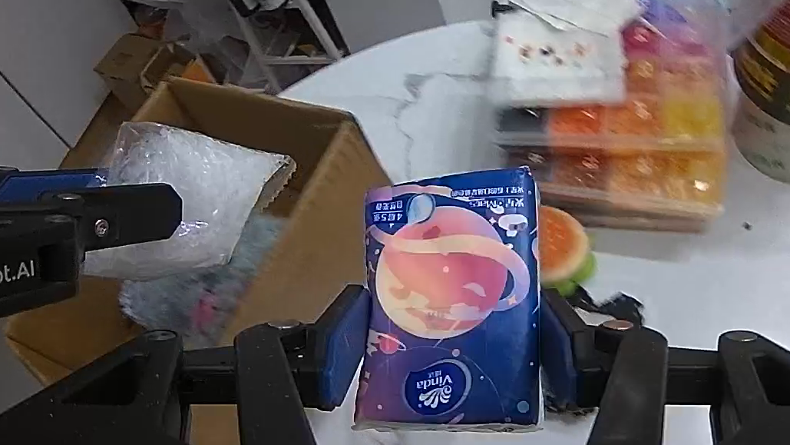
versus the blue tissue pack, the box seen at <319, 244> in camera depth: farther
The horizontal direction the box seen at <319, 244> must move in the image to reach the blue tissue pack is right.
